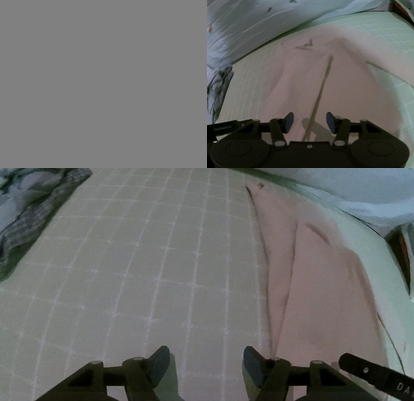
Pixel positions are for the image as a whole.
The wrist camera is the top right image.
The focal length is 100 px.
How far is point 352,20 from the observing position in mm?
361

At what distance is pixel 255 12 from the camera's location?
0.959ft

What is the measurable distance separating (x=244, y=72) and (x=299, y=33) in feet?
0.960

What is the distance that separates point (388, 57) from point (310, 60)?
0.698 feet

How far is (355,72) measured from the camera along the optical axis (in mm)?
208

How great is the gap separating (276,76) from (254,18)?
0.286 m

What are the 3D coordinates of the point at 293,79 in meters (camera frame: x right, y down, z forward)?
(-0.041, -0.011, 0.246)

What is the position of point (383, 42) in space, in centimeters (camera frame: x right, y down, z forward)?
(22.3, -13.1, 23.7)

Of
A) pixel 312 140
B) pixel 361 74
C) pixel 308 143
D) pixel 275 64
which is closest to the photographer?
pixel 308 143

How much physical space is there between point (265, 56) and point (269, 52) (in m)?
0.028

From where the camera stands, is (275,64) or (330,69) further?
(275,64)

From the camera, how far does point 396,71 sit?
173 mm

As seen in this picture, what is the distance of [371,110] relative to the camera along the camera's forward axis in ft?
0.495

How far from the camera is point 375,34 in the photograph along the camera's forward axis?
269 mm

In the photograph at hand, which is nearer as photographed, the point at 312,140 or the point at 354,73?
the point at 312,140

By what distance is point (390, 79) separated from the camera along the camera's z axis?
0.556ft

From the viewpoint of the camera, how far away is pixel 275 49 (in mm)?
388
